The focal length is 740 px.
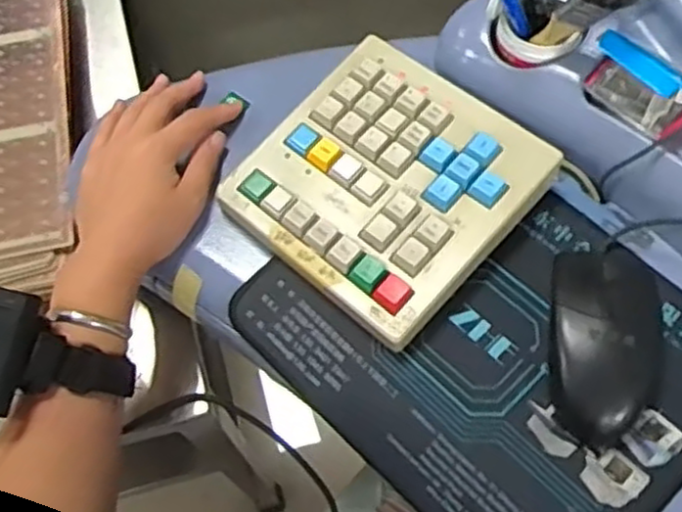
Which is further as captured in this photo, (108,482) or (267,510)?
(267,510)

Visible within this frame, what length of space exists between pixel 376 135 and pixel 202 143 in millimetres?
121

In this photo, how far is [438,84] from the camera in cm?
49.2

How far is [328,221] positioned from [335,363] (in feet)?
0.29

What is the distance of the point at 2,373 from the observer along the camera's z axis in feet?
1.33

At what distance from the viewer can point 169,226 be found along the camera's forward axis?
475 mm

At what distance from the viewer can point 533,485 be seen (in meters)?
0.41

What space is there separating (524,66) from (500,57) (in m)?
0.02

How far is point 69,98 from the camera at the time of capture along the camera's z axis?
0.64m

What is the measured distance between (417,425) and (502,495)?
5.8 cm

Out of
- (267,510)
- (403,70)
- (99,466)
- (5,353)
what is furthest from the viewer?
(267,510)

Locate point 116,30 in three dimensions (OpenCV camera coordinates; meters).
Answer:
(-0.224, -0.225, 0.723)

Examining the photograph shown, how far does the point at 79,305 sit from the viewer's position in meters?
0.45

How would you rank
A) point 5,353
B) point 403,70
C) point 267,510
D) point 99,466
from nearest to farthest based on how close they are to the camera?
point 5,353
point 99,466
point 403,70
point 267,510

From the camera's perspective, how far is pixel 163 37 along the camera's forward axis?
1.02 m

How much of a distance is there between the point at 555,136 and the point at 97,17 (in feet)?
1.57

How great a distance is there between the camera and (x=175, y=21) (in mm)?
1006

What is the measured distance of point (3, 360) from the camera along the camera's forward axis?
15.94 inches

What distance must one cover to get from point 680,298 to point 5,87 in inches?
21.51

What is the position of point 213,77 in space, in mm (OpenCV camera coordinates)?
(-97, -135, 553)

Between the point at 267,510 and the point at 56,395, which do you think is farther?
the point at 267,510

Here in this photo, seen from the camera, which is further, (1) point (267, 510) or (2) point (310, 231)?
(1) point (267, 510)

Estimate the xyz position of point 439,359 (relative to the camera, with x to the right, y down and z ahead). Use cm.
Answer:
(5.8, 6.2, 44.6)
